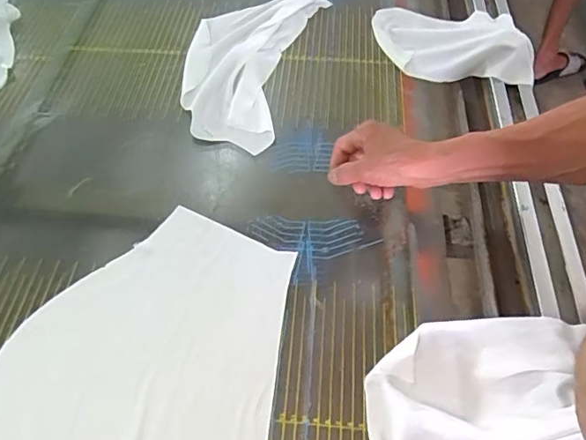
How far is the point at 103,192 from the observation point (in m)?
0.58

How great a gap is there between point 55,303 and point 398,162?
37.5cm

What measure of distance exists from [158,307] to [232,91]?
0.32 meters

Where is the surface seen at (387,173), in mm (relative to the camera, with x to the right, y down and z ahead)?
(98, -49, 513)

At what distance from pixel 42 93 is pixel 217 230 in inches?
14.23

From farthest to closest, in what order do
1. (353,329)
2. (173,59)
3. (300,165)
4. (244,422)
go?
(173,59) → (300,165) → (353,329) → (244,422)

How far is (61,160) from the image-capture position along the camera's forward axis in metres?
0.60

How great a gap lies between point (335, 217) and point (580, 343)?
10.34 inches

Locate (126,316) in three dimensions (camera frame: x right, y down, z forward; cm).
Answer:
(-16.5, 9.5, 48.7)

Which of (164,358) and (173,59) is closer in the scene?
(164,358)

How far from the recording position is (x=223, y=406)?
44.4 centimetres

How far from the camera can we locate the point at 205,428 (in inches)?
17.08

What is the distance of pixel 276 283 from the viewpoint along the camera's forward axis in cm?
51.3

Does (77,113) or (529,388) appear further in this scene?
(77,113)

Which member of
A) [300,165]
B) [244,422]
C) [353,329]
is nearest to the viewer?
[244,422]

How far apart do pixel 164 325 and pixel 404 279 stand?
0.812ft

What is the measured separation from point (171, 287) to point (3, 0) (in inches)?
24.27

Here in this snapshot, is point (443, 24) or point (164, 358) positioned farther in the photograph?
point (443, 24)

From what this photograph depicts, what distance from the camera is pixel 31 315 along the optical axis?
1.599 ft

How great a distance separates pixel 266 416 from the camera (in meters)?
0.44

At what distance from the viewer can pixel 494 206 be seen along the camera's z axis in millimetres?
568

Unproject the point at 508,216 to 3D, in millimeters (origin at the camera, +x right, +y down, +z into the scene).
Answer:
(236, -4, 545)

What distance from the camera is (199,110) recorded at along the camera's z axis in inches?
24.89
